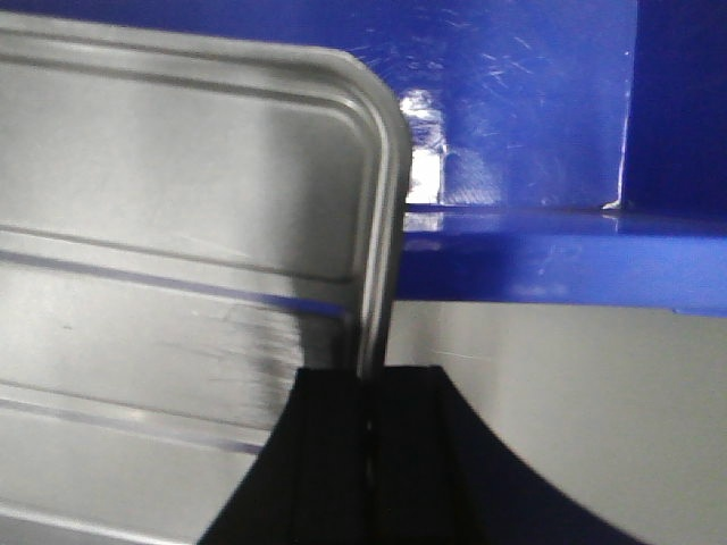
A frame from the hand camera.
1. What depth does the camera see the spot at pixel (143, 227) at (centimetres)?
13 cm
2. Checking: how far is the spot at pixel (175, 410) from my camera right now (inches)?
5 in
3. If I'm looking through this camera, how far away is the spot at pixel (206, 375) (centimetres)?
14 cm
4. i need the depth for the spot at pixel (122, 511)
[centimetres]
15 cm
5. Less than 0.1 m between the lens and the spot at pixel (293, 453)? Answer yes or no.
yes
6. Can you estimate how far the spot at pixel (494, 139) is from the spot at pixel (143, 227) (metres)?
0.19 m
